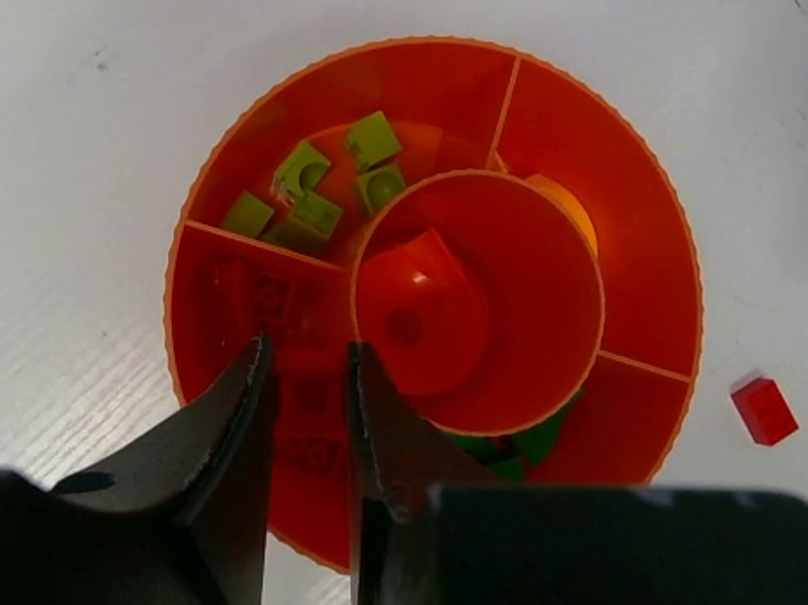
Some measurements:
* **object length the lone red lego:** 2.9 centimetres
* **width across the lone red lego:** 2.0 centimetres
